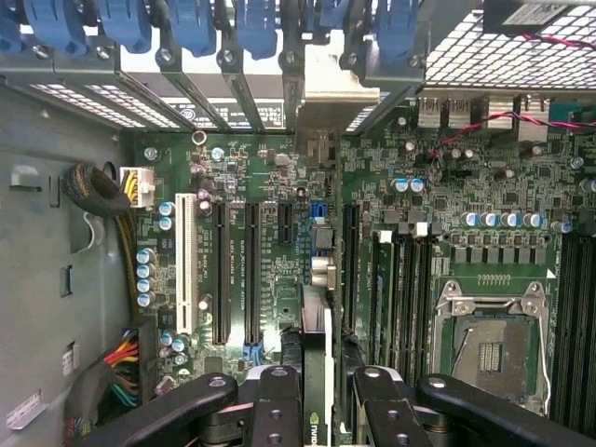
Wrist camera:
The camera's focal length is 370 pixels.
1. Which is the more faraway one, the gpu at x=315, y=358 or the green motherboard at x=270, y=186?
The more distant is the green motherboard.
2. how far apart the spot at pixel x=428, y=355 and the spot at pixel x=51, y=34
In centimetres, please.
I get 25.0 centimeters.
3. Distance of the gpu at x=315, y=358 relative to the green motherboard at x=270, y=186? In centimetres, please.
approx 12.7 centimeters
4. Less than 10 centimeters between the lens and the empty CPU socket at x=489, y=340? (yes/no)
No.
5. camera to the spot at pixel x=51, y=34 distance pls
In centimetres, please.
Maybe 10.7 centimeters.
6. Work out how far the spot at pixel x=322, y=187 is from the camera's viewpoint. In centimetres, please.
The depth is 23.1 centimeters.
